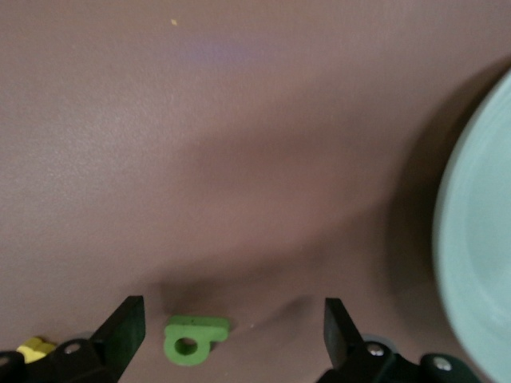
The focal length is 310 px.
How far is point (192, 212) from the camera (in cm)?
15.3
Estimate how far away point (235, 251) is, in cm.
15.7
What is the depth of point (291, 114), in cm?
14.6
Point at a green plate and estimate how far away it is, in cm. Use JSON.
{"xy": [479, 263], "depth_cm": 15.4}
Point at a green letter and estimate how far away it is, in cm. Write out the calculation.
Location: (192, 339)
Opposite edges: (195, 364), (197, 316)
Apparent size = sqrt((197 - 195)**2 + (364 - 316)**2) = 48 px
Real size ~ 2.5 cm
Distance from the camera = focal length * real size / apparent size = 310 * 2.5 / 48 = 16.1 cm
